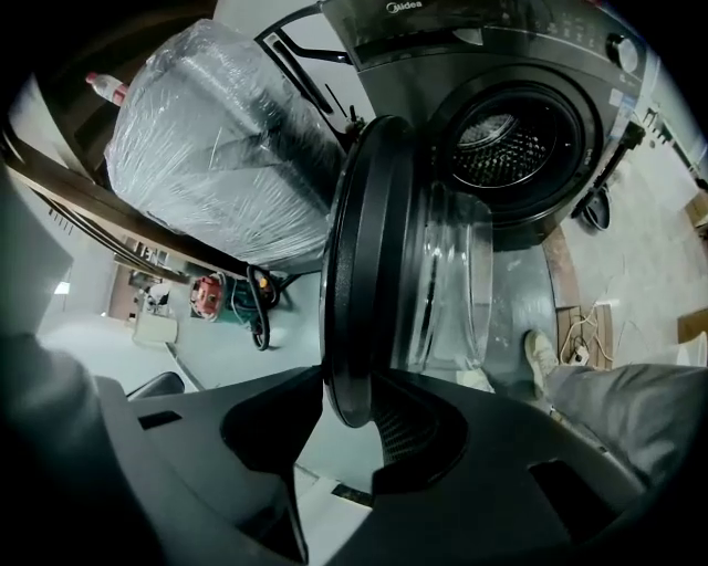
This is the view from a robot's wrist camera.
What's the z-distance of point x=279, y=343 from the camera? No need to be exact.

97 centimetres.

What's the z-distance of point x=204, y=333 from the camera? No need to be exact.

143 centimetres.

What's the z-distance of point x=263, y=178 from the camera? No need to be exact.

39 centimetres.

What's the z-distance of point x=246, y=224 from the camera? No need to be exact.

52 centimetres.

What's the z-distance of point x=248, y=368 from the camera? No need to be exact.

103 centimetres.

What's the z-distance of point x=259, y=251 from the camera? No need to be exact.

69 centimetres.

